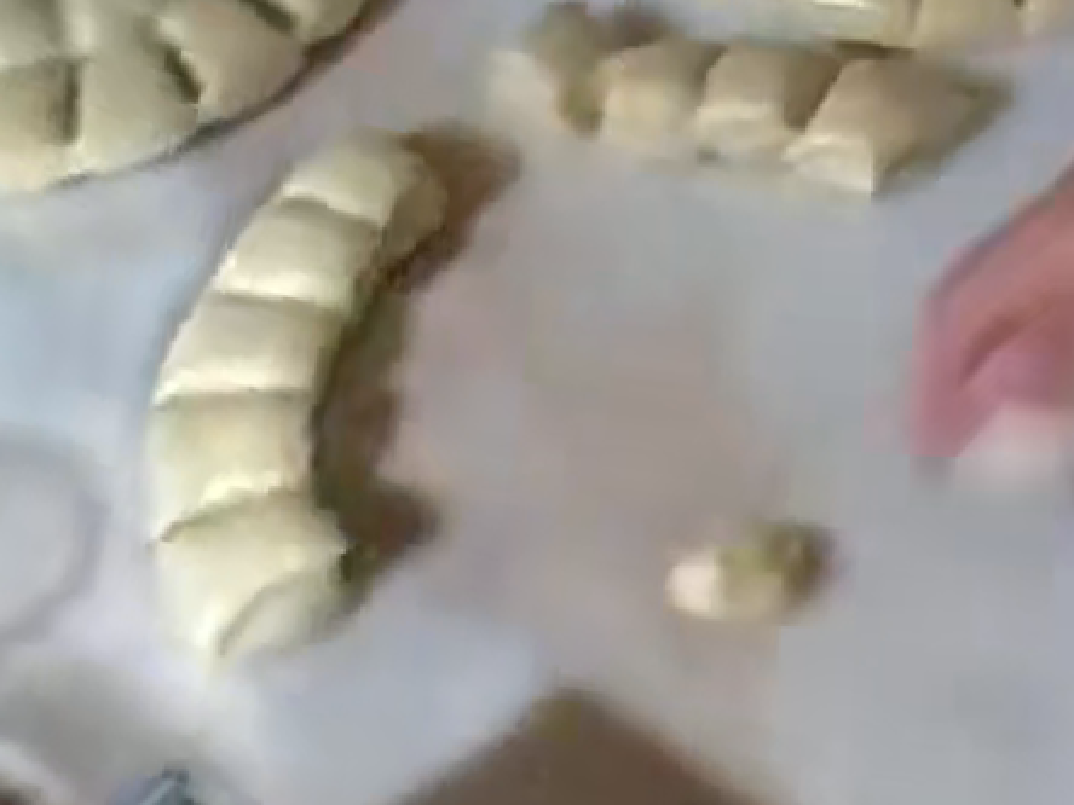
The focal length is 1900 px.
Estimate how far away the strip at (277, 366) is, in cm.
63.5
